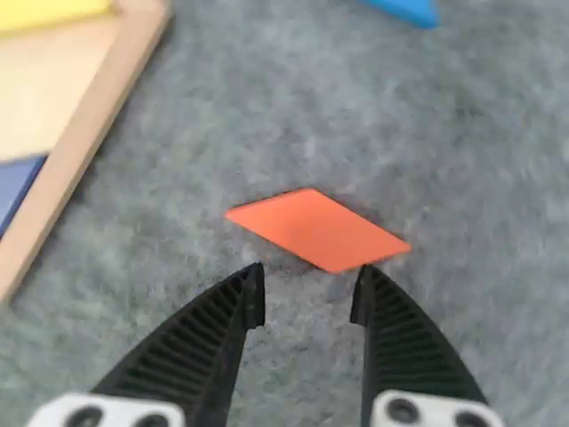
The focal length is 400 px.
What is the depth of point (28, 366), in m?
0.152
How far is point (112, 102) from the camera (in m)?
0.138
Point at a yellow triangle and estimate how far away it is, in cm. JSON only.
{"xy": [38, 15], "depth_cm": 12.8}
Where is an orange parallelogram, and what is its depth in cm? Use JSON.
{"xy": [303, 221], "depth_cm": 15.5}
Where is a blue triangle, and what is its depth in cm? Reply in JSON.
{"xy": [425, 20], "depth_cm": 15.2}
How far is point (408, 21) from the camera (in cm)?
15.8
